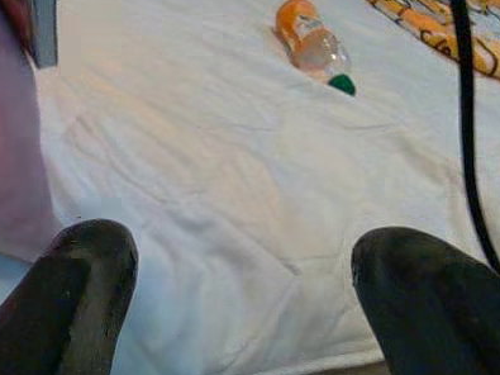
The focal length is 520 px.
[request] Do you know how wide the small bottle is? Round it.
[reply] 6 centimetres
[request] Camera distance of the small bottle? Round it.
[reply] 64 centimetres
